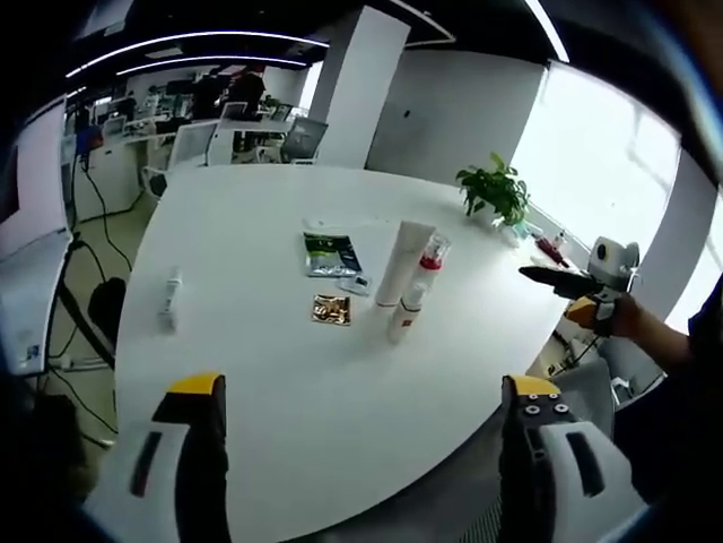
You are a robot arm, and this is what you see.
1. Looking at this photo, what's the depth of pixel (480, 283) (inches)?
24.6
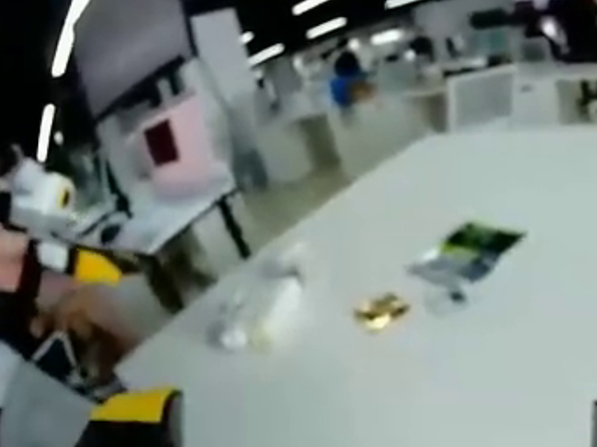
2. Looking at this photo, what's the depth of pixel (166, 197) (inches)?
40.6
